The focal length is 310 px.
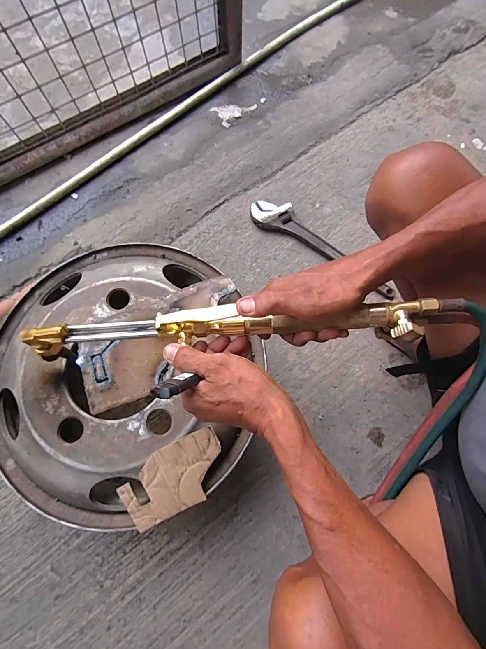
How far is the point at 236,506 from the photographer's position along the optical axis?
1.931 ft

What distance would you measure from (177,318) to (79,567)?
0.551 metres

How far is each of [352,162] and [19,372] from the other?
0.866 m

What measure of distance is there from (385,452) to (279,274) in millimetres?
433

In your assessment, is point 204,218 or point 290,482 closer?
point 290,482

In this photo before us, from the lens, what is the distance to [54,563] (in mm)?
567

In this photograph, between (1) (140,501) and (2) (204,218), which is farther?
(2) (204,218)

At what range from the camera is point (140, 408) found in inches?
17.19

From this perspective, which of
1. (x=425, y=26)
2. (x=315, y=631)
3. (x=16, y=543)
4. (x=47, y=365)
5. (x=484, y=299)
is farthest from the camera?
(x=425, y=26)

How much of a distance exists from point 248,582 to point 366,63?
4.285 feet

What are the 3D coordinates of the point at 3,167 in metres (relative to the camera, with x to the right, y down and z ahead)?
(-0.568, -0.372, 0.741)

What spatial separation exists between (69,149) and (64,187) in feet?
0.381

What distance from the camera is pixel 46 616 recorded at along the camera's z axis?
545mm

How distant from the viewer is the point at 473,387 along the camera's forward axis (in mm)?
363

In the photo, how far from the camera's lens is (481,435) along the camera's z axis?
0.331 meters

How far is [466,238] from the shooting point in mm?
302

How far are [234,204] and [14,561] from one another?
2.790ft

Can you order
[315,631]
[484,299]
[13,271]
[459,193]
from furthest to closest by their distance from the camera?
[13,271] > [484,299] > [459,193] > [315,631]

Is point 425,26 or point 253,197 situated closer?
point 253,197

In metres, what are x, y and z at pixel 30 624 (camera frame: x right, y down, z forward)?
(-0.371, 0.521, 0.544)

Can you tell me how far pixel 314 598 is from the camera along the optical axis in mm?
271

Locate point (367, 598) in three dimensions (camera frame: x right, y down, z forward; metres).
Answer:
(0.090, 0.196, 0.224)

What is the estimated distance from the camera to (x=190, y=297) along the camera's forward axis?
0.472 m
